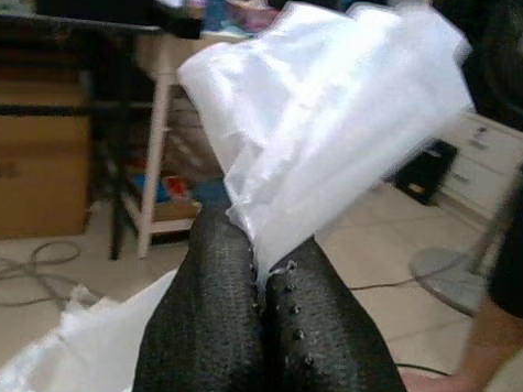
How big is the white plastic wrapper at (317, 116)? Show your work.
Real span ≈ 5.1 cm
Edge pixels: (223, 168), (463, 37)
Span in the image = √((463 - 223)² + (168 - 37)²) = 273 px
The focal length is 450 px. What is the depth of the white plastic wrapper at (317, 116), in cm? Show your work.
Distance from the camera = focal length · real span / span in the image = 450 · 5.1 / 273 = 8.4 cm
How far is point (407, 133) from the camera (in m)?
0.078
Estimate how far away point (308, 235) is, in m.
0.077
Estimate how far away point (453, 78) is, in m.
0.076
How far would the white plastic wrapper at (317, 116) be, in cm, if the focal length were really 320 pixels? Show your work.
Distance from the camera = focal length · real span / span in the image = 320 · 5.1 / 273 = 6.0 cm
